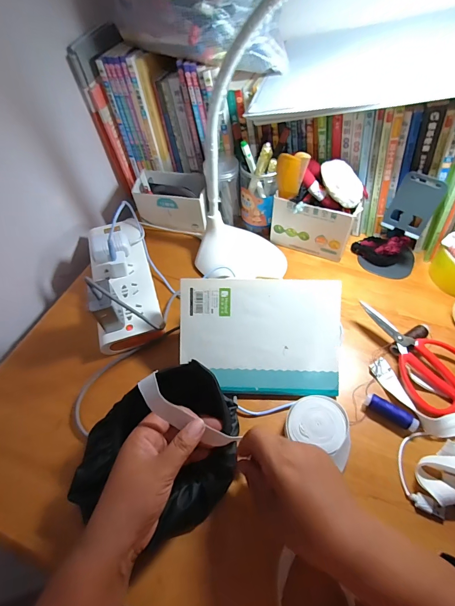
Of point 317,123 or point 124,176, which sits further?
point 124,176

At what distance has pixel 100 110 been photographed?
1.676 feet

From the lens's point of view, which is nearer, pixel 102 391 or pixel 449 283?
pixel 102 391

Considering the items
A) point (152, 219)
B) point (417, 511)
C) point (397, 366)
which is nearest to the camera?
point (417, 511)

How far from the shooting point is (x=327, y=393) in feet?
1.297

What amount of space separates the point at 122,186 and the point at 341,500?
607 millimetres

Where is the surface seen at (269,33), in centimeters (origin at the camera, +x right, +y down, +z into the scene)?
(5.6, -35.8, 43.0)

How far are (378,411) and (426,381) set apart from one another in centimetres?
7.8

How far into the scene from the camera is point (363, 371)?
16.51 inches

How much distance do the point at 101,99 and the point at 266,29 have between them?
264 millimetres

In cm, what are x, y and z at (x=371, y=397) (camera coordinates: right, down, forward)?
(17.3, 11.3, 38.8)

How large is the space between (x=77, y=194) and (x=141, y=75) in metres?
0.211

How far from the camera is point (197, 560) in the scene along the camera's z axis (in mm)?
317

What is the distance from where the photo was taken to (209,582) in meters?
0.306

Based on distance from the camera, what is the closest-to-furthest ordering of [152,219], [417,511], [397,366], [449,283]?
[417,511] < [397,366] < [449,283] < [152,219]

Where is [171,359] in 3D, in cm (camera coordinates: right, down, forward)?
(-7.6, 7.7, 44.2)

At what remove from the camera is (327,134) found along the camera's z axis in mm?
466

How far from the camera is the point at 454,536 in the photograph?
318mm

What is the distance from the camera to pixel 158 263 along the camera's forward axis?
1.765 feet

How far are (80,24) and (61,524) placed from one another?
634mm

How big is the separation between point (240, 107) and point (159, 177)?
176 millimetres

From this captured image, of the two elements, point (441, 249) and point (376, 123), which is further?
point (441, 249)

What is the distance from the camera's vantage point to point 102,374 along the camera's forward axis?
43.6cm
